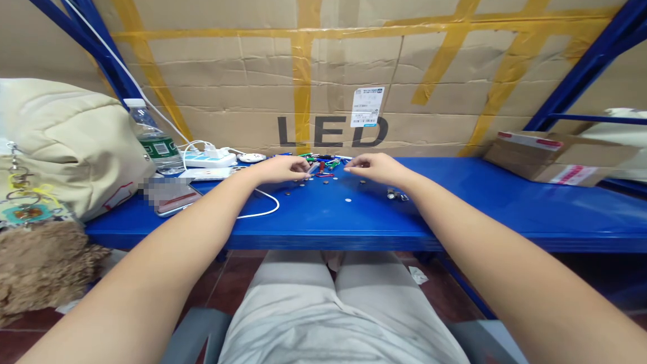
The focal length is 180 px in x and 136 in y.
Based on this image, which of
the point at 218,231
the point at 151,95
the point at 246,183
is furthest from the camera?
the point at 151,95

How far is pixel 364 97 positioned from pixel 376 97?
3.4cm

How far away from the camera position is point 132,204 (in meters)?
0.310

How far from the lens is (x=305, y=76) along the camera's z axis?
0.423 metres

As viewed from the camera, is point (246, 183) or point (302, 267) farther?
point (302, 267)

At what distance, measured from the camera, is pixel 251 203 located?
341mm

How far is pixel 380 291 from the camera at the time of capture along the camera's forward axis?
408mm

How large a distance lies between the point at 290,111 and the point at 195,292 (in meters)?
1.169

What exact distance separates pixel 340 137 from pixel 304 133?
0.116 m

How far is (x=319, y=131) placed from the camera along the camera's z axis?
53.3 cm

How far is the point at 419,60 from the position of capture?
42.8cm

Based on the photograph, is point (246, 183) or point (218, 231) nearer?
point (218, 231)

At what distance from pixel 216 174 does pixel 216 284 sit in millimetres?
915

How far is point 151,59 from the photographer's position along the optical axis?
350 millimetres

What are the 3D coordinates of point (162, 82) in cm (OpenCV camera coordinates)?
(-41.2, -33.8, 38.8)

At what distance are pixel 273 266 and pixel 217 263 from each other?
2.534 ft

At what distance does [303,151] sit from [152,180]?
1.311ft

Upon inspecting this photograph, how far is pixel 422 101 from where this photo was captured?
1.636ft

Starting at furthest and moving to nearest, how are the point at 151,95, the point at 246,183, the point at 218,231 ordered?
the point at 151,95
the point at 246,183
the point at 218,231

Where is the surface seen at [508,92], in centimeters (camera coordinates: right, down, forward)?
(47.2, -31.0, 50.9)

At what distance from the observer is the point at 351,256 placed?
55.2 centimetres

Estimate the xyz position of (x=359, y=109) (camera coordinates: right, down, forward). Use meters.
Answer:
(0.098, -0.271, 0.500)
